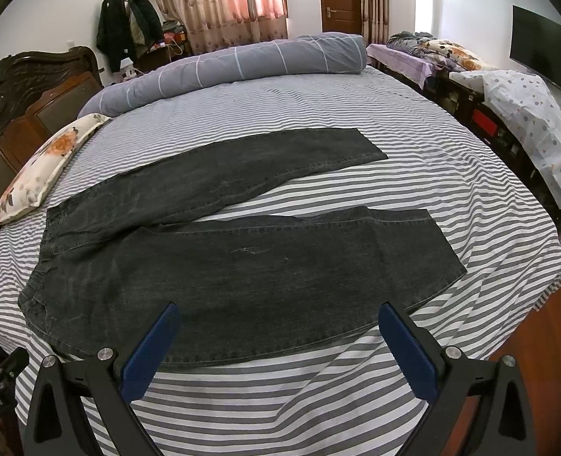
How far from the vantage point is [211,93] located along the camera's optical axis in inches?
32.45

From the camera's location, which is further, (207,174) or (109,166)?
(109,166)

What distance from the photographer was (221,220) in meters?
0.362

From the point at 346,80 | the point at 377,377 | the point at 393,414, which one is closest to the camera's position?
the point at 393,414

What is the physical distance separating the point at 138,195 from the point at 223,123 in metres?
0.313

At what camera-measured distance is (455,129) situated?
56.5 cm

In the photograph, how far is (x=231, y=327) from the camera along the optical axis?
0.263 m

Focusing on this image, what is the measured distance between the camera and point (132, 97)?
2.777 ft

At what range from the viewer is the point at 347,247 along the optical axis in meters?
0.314

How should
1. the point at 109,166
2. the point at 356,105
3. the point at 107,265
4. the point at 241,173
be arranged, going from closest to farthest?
the point at 107,265
the point at 241,173
the point at 109,166
the point at 356,105

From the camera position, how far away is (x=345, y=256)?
30.5cm

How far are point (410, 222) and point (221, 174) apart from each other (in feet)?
1.132

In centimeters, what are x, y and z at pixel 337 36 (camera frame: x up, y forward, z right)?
(92.6, 84.4, 27.4)

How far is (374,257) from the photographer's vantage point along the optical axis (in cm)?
30.0

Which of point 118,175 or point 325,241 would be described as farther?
point 118,175

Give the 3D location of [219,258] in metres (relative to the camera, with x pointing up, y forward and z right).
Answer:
(-0.042, 0.319, -0.084)

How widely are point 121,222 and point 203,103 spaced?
58.7 centimetres

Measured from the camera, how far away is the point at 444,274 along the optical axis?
27.0cm

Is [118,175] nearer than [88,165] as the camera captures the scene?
Yes

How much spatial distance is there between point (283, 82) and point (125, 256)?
85.5 centimetres

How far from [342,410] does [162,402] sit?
204 mm

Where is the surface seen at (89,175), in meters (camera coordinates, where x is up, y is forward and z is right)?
(0.159, 0.522, -0.566)

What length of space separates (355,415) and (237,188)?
0.371m
